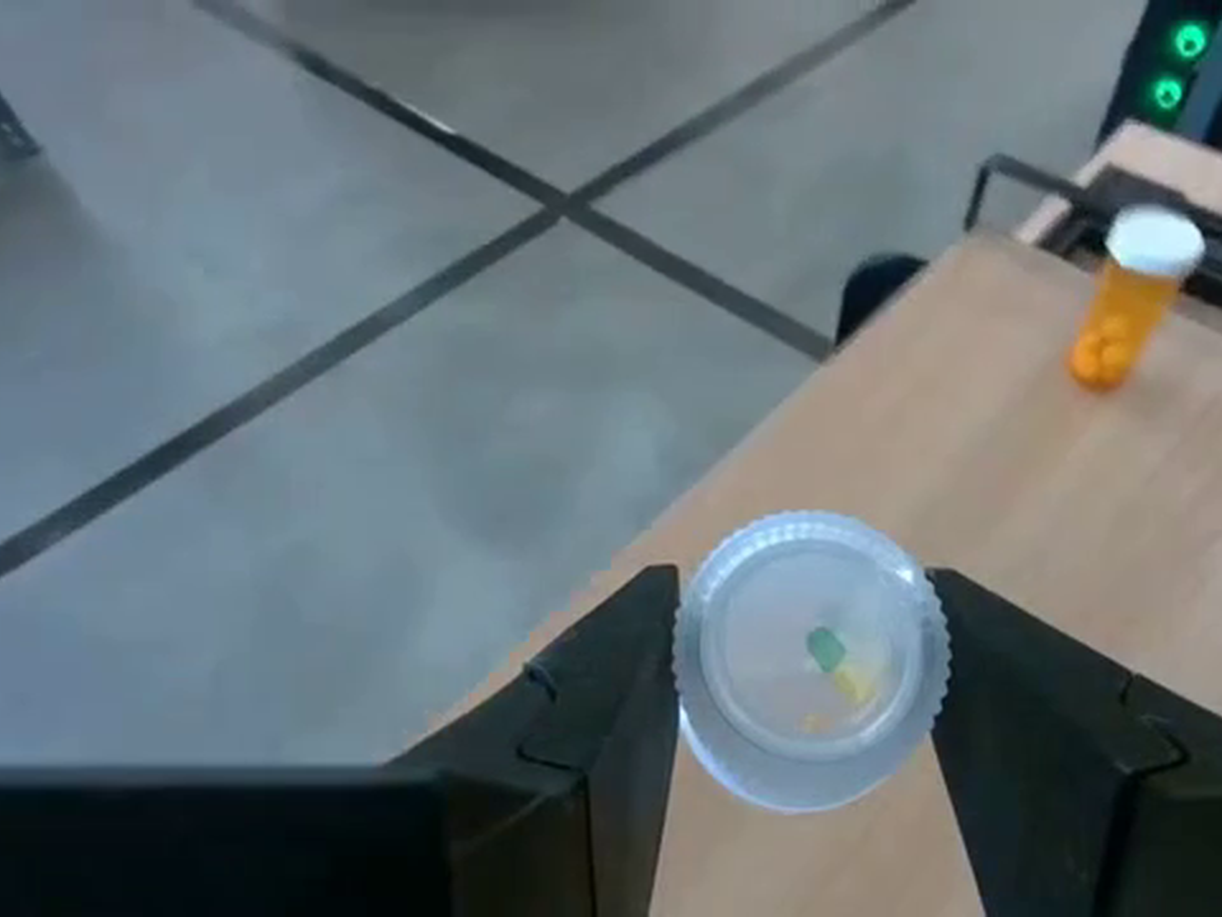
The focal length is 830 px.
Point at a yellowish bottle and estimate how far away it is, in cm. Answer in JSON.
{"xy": [1154, 240], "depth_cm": 25.5}
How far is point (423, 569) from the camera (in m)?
1.336
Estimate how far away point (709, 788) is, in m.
0.211
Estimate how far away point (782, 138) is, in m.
2.107
